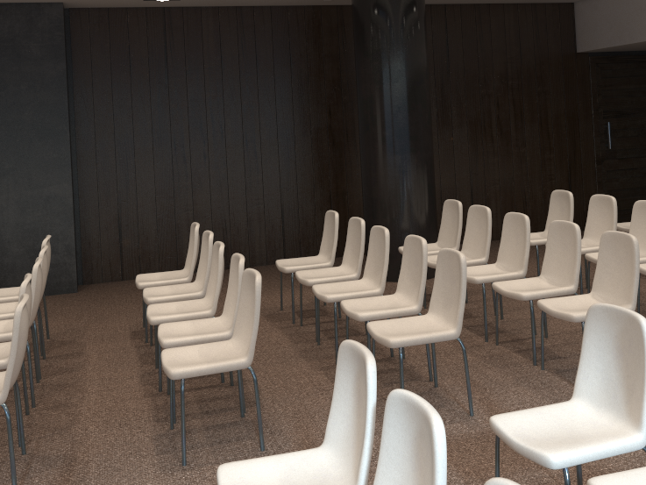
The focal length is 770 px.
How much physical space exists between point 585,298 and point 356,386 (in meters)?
2.72

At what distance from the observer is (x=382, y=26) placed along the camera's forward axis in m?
7.74

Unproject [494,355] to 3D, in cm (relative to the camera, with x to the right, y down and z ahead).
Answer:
(121, 78, 563)

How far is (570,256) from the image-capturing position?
560 cm

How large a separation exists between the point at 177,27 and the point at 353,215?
125 inches

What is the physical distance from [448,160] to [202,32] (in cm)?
356

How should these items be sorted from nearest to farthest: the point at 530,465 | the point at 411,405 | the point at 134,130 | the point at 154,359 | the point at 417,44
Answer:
the point at 411,405 < the point at 530,465 < the point at 154,359 < the point at 417,44 < the point at 134,130

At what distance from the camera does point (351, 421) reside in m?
2.99

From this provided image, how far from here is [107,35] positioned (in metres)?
8.57

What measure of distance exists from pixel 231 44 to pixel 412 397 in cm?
732

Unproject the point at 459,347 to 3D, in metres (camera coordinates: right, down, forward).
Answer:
(1.00, 0.75, 5.86)

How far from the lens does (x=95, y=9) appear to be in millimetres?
8494

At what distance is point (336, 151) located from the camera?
9.56 metres

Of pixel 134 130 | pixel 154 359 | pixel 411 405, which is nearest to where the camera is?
pixel 411 405

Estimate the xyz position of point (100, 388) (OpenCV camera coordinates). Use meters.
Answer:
(-1.50, 0.96, 5.40)

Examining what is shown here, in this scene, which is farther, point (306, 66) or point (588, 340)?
point (306, 66)

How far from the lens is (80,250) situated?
8869 millimetres

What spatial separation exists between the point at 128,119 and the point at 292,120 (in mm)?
1960

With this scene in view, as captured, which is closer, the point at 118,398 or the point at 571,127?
the point at 118,398

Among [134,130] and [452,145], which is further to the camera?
[452,145]

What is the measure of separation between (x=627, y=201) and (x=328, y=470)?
9.12 metres

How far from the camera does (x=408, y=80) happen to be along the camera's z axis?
7.84 m

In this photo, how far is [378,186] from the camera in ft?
26.5
